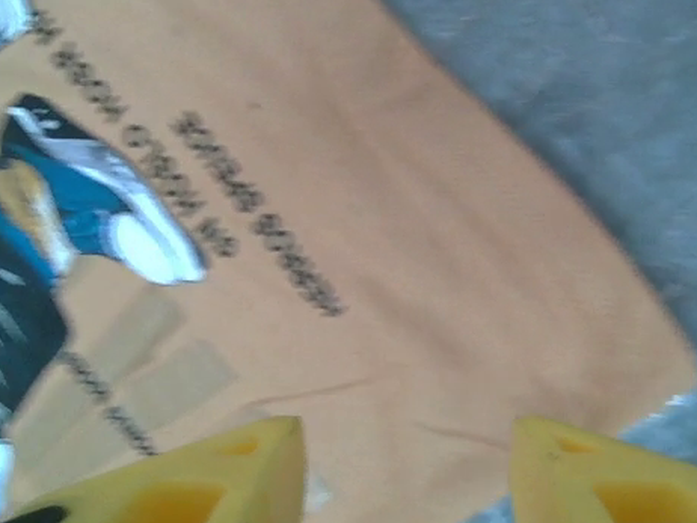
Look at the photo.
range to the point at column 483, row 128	16 cm
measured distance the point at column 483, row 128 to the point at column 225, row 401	12 cm
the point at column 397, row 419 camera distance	18 cm
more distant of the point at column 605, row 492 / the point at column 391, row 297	the point at column 391, row 297
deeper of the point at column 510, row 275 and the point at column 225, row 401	the point at column 225, row 401
